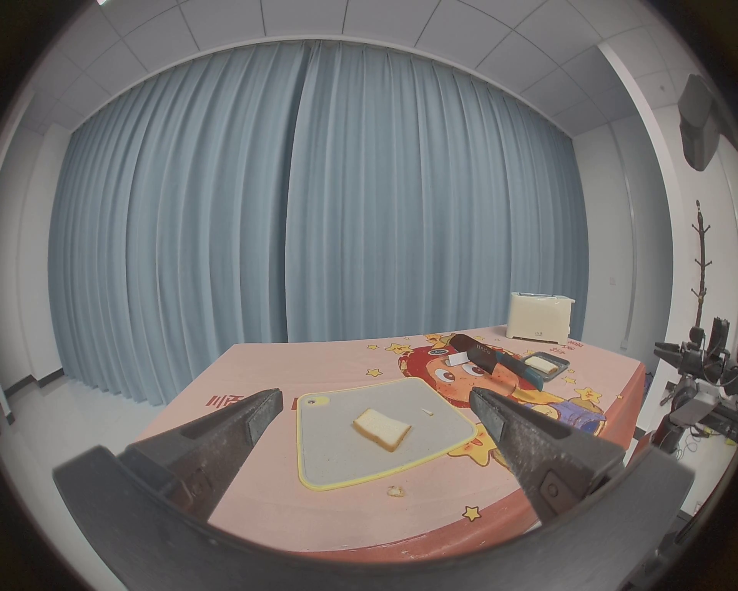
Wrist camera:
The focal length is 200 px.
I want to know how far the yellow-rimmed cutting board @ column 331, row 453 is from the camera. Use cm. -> Roughly 21.6 cm.
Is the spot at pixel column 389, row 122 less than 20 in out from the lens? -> No
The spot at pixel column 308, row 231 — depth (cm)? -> I'd say 105.9 cm.
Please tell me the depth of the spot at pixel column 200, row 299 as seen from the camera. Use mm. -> About 978 mm.
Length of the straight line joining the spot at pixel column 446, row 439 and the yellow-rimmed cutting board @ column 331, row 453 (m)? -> Roughly 0.159 m.
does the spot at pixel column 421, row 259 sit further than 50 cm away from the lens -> Yes
